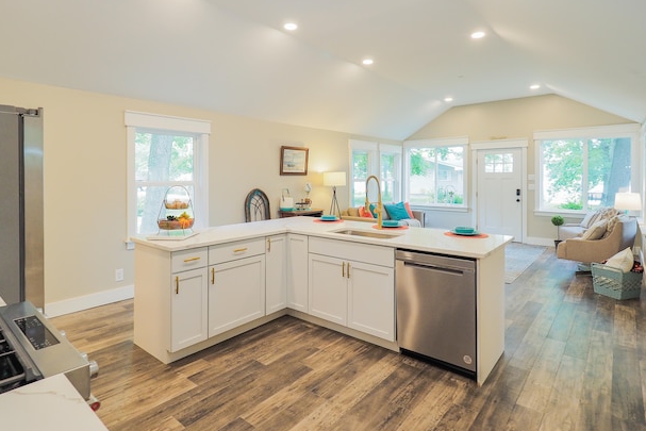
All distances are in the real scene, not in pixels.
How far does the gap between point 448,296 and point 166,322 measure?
191 centimetres

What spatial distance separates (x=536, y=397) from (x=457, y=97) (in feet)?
19.6

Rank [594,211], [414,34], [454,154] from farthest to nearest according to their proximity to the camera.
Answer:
[454,154] → [594,211] → [414,34]

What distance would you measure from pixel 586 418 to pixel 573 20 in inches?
105

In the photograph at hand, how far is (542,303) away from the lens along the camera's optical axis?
3844mm

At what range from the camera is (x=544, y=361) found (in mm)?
2647

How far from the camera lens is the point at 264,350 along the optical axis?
2829 millimetres

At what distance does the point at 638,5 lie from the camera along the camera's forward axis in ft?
6.96

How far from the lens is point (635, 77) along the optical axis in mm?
3408

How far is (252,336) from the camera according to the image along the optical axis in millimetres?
3081

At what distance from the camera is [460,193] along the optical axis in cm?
812

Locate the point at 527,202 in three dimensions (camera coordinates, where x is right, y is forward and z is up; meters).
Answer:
(3.95, 7.21, 0.25)

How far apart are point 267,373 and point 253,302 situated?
709mm

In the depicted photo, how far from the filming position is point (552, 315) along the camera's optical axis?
3.52 m

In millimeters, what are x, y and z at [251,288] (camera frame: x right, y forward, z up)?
(-581, 3082, -599)

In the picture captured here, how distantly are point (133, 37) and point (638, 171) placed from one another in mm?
7324

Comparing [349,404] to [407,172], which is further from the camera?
[407,172]

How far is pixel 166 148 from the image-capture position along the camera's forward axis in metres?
4.50

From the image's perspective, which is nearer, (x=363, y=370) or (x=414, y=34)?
(x=363, y=370)

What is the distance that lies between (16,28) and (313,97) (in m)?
3.38

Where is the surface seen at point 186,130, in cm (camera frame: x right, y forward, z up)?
(-162, 450, 101)

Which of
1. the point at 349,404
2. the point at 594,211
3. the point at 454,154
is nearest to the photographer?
the point at 349,404

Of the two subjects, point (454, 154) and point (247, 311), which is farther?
point (454, 154)
